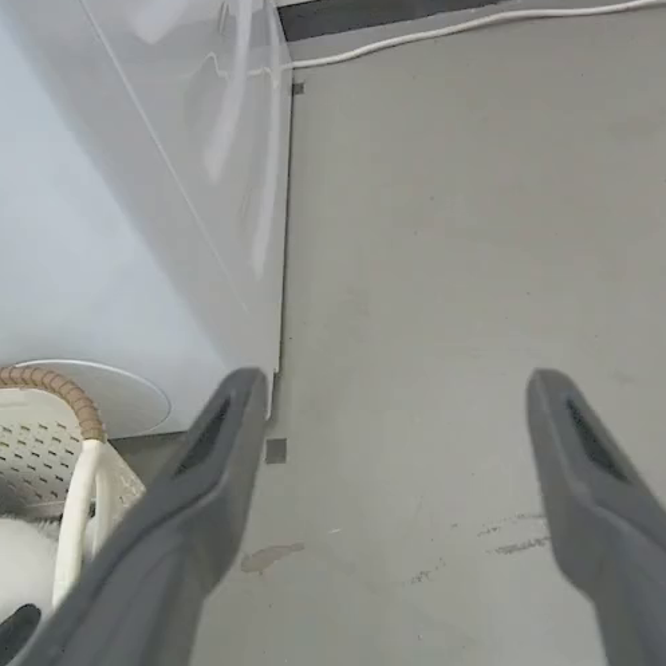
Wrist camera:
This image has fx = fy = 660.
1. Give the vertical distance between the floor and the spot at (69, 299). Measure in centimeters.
19.8
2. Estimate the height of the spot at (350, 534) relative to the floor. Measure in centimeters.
0.0
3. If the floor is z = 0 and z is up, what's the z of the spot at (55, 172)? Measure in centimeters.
27.7
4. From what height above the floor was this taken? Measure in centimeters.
44.4
